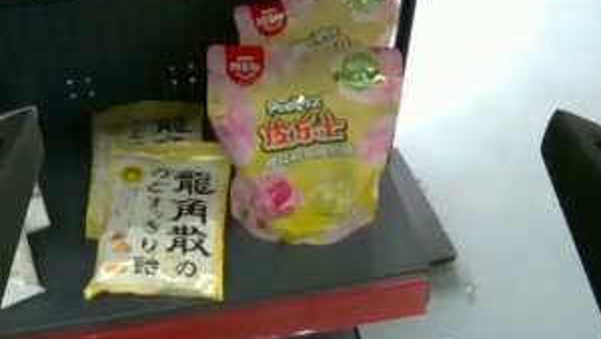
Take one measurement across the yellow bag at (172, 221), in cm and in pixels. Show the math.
Physical size ≈ 11.8 cm
Opposite edges: (107, 217), (223, 225)
Size in pixels = sqrt((223 - 107)^2 + (225 - 217)^2) = 116 px
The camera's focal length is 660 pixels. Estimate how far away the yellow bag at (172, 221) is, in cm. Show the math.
Depth = focal length * physical size / size in pixels = 660 * 11.8 / 116 = 67.1 cm
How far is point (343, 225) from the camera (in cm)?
67.1
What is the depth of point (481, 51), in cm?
165.9
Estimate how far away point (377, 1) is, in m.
0.649
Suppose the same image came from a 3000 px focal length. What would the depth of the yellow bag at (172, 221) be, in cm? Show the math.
Depth = focal length * physical size / size in pixels = 3000 * 11.8 / 116 = 305.2 cm
